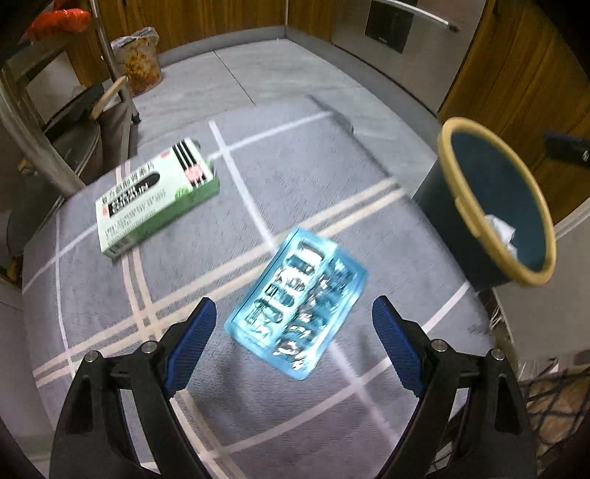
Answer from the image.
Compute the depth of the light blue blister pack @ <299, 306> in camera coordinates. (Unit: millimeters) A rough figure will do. 151 millimeters
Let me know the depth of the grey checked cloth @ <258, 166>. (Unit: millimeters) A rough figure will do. 210 millimeters
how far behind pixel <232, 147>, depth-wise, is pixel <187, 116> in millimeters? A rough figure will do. 374 millimeters
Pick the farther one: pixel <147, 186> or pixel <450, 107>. pixel <450, 107>
